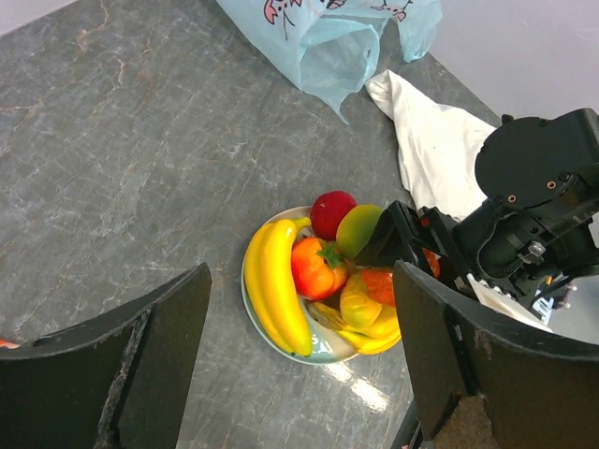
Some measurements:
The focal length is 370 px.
<question>What's the camera's distance to the surface at 103,136 (centimeters)? Return JSON.</question>
<answer>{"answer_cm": 45.5}</answer>
<question>Range to the surface at 553,302 (centimeters)? Return JSON.</question>
<answer>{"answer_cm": 63.5}</answer>
<question>How far is the surface at 103,136 from the surface at 553,302 (centimeters)? Return JSON.</question>
<answer>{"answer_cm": 75.2}</answer>
<question>the camera and the surface at 436,253 more than 10 centimeters apart? Return JSON.</question>
<answer>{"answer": true}</answer>
<question>is the surface at 364,198 nearer to camera compared to the surface at 224,259
Return JSON.</question>
<answer>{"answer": false}</answer>
<question>Estimate the real-world distance between the surface at 436,253 and the surface at 370,166. I need it in centimeters. Return JSON.</question>
<answer>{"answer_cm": 30.4}</answer>
